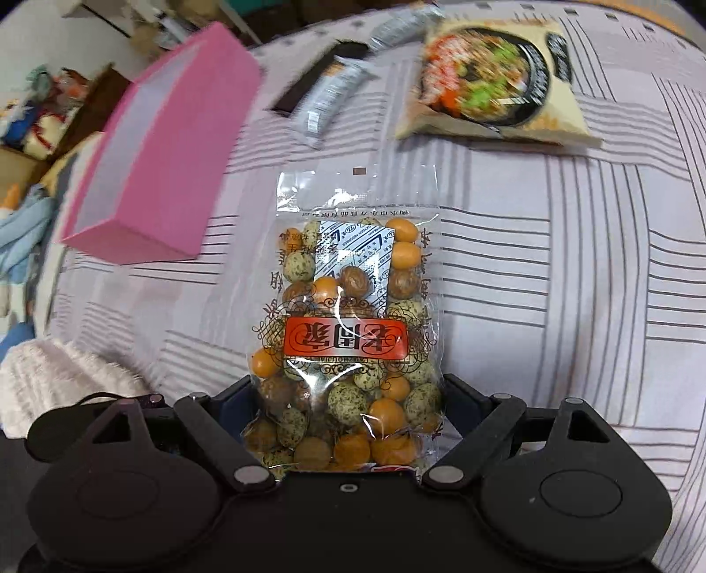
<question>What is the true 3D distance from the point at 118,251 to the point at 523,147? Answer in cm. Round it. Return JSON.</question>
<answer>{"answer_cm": 40}</answer>
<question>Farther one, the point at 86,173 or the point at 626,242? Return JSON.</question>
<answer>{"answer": "point at 86,173"}</answer>
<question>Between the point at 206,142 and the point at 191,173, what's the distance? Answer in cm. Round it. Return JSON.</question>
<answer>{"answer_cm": 4}</answer>
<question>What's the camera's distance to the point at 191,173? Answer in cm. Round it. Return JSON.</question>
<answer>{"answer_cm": 28}</answer>
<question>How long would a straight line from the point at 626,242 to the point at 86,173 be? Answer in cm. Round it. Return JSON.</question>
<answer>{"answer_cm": 58}</answer>
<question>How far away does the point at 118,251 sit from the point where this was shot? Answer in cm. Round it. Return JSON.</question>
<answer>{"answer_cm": 30}</answer>
